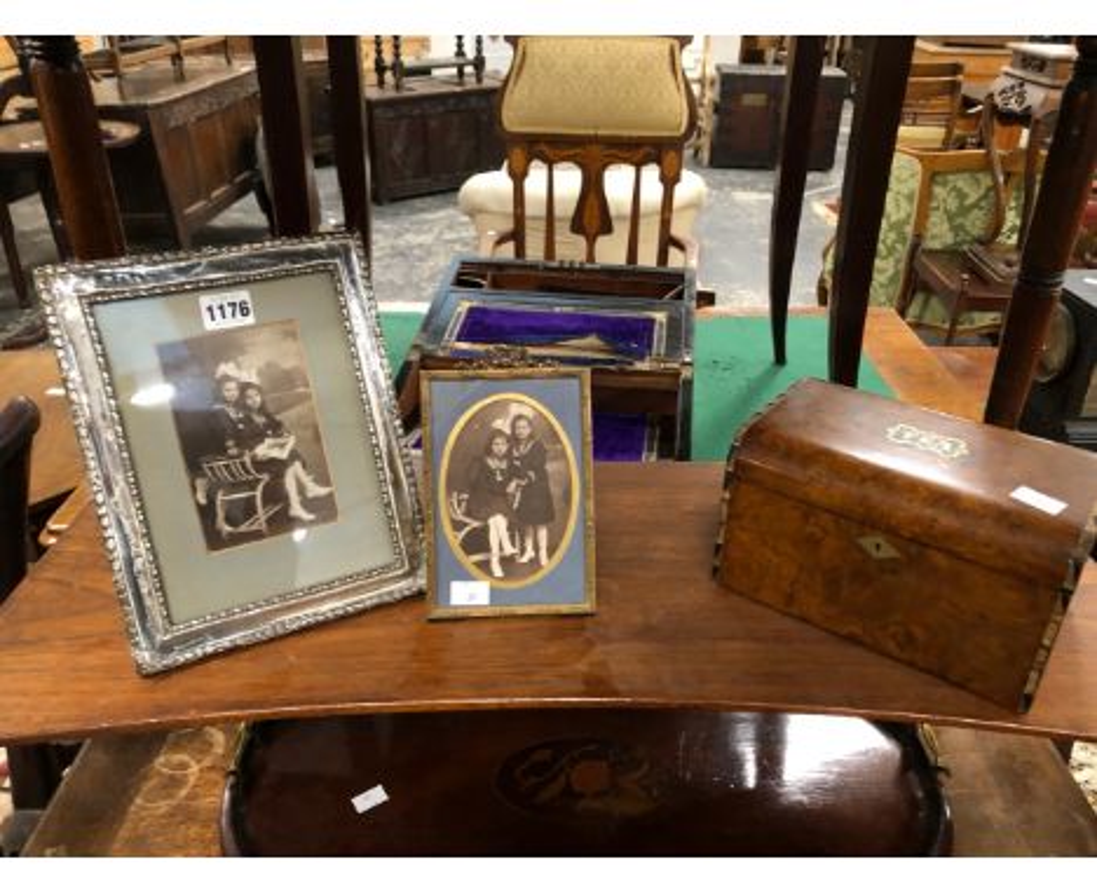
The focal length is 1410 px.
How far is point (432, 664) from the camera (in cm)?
105.0
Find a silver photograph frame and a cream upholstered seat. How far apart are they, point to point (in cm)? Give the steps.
Silver photograph frame: at (120, 451), depth ≈ 102.6 cm
Cream upholstered seat: at (568, 244), depth ≈ 284.5 cm
Offset across the image ≈ 54.1 cm
Depth offset = 284.5 - 102.6 = 181.9 cm
Distance = sqrt(offset across the image^2 + depth offset^2) = sqrt(54.1^2 + 181.9^2) = 189.8 cm
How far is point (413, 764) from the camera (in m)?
1.254
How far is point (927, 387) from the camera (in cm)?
176.5
